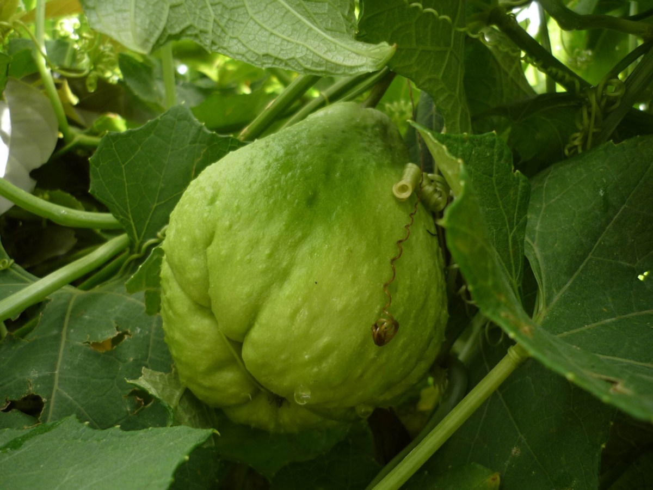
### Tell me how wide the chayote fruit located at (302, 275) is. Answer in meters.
0.097 m.

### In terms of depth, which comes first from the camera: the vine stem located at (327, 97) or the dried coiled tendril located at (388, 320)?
The dried coiled tendril.

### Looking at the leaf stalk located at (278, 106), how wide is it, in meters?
0.006 m.

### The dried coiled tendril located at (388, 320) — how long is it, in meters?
0.061 m.

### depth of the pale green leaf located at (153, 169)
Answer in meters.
0.377 m.

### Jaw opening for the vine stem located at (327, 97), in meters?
0.006 m.

